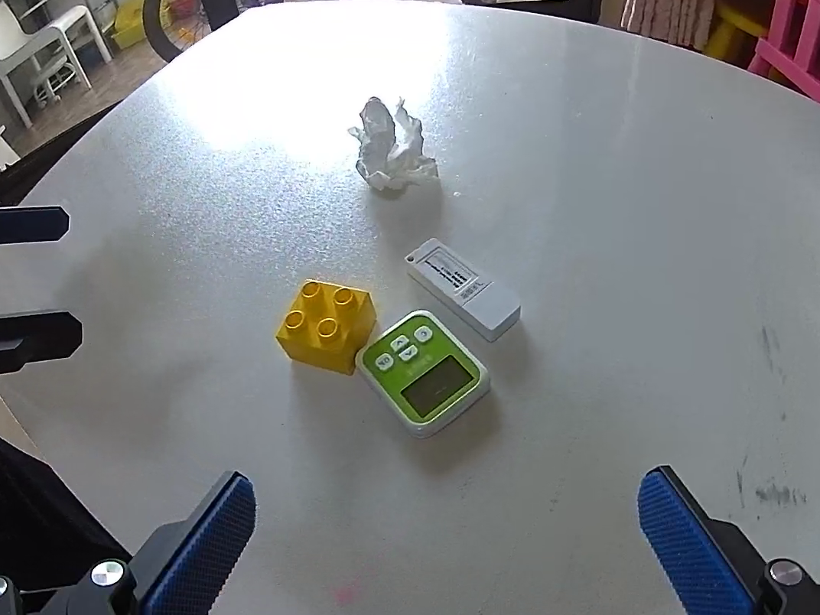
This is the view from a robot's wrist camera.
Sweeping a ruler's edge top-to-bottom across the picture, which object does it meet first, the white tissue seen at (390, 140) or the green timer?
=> the white tissue
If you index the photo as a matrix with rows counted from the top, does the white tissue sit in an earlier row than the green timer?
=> yes
